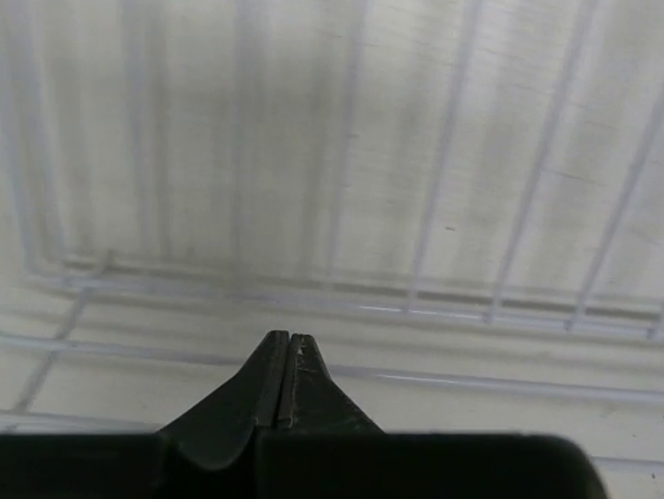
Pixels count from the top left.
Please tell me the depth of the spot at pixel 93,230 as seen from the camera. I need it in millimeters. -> 198
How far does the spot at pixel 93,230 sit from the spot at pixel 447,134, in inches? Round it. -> 5
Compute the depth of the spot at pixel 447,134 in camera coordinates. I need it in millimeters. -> 184
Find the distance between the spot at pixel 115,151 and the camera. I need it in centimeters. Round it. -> 19
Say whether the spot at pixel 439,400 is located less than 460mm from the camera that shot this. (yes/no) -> yes
